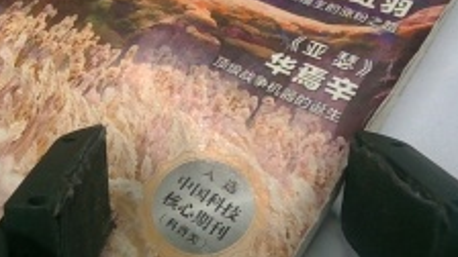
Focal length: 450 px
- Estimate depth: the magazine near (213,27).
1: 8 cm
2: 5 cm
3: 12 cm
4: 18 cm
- 3
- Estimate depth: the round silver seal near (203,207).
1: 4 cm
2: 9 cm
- 2
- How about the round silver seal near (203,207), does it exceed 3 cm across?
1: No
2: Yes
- 1
